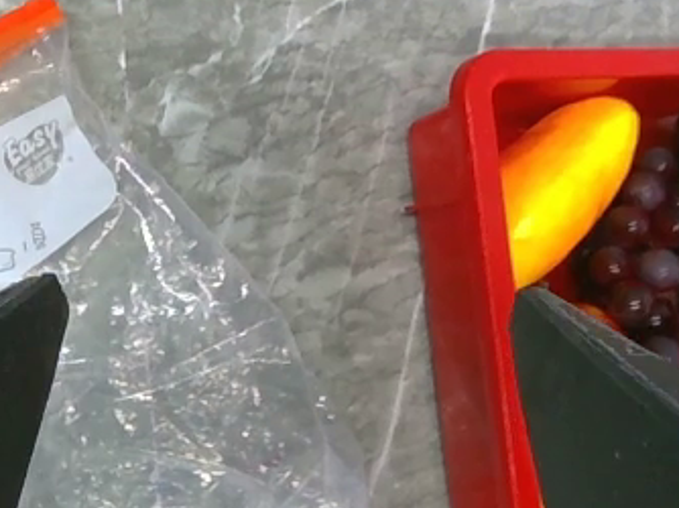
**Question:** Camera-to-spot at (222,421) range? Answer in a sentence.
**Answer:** It's 0.349 metres away.

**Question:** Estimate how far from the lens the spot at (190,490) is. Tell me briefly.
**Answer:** Approximately 0.342 metres.

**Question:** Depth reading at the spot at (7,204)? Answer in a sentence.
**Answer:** That's 0.312 metres.

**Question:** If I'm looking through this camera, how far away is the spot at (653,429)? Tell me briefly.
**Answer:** Roughly 0.089 metres from the viewpoint.

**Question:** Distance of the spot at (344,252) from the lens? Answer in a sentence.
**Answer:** The depth is 0.377 metres.

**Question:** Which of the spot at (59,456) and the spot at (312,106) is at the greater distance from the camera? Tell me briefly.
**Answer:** the spot at (312,106)

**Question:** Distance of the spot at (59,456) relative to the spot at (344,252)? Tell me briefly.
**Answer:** Somewhere around 0.151 metres.

